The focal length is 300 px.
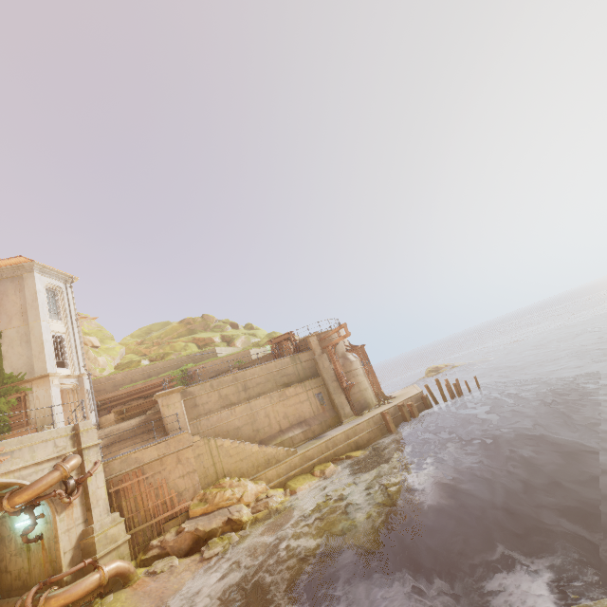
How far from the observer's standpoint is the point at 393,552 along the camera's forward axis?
368 inches

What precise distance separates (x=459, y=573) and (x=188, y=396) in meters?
15.7

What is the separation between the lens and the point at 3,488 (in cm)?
1123

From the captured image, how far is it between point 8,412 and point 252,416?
49.5ft

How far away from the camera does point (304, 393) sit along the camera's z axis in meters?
22.2

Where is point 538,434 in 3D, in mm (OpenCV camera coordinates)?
(10955, 6130, 14164)

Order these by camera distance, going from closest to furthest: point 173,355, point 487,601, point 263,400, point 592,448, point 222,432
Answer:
1. point 487,601
2. point 592,448
3. point 222,432
4. point 263,400
5. point 173,355

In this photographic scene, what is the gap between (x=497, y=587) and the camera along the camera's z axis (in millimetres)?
6988

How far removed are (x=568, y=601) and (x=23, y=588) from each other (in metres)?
17.7

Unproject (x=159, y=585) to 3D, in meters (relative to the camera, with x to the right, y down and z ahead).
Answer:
(-5.21, 10.23, 11.01)

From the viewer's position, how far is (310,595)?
28.5ft

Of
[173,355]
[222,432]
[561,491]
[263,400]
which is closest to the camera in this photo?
[561,491]

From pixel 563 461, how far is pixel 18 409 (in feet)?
94.4

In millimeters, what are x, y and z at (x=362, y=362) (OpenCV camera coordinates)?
(4840, 4840, 24781)

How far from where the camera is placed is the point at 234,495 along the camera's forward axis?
14.7 metres

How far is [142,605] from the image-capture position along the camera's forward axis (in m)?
10.3

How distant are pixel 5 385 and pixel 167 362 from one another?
10.7 meters

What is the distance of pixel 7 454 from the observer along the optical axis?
10797 mm

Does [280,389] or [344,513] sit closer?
[344,513]

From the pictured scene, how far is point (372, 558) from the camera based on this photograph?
362 inches

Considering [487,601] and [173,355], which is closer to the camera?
[487,601]

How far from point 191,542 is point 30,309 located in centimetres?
1913
